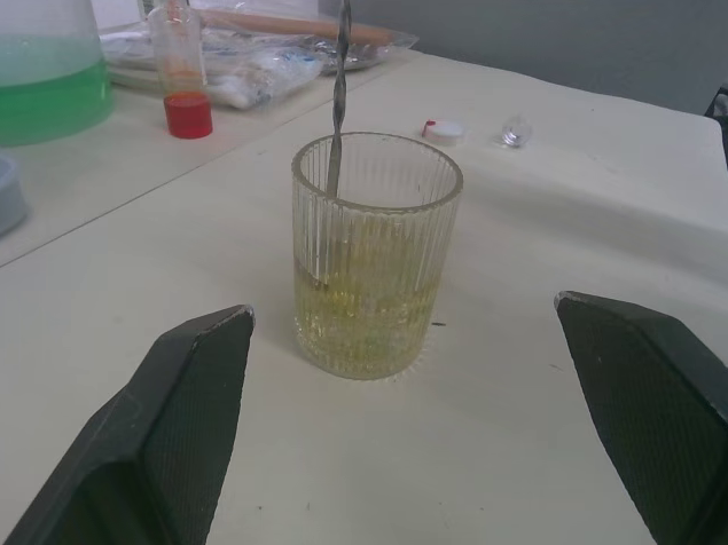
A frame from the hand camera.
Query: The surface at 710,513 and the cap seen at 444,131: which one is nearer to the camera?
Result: The surface at 710,513.
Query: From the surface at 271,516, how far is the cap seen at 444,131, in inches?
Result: 14in.
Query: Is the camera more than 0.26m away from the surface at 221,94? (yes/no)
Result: Yes.
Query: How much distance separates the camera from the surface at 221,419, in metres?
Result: 0.08m.
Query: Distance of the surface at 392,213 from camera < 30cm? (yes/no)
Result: Yes.
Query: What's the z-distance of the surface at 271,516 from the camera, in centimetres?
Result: 15cm.
